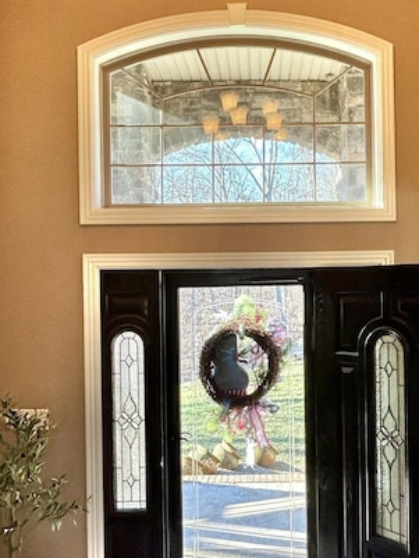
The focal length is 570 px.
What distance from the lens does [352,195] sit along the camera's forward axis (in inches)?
127

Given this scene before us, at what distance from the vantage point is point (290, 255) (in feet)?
10.2

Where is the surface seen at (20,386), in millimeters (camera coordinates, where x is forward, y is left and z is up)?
(3242, 1027, -596)

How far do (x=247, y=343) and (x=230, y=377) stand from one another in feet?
0.73

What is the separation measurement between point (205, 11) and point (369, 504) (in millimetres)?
2787

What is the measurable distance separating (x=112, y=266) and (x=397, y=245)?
5.19ft

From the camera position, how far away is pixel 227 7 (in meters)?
3.17

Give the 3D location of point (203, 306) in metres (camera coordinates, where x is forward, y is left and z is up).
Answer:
(3.29, 0.02, -0.16)

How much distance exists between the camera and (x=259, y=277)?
3224mm

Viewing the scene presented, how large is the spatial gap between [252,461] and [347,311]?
42.4 inches

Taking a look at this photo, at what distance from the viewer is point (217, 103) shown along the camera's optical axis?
3.33 metres

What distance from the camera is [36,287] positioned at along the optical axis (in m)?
3.25

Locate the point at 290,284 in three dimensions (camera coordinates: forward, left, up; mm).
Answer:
(3245, -477, -35)

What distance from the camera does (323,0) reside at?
316 centimetres

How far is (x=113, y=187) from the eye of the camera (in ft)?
10.9

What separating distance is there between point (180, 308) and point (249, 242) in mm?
557

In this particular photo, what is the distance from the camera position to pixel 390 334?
9.00 ft

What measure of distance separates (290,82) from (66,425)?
2318 mm
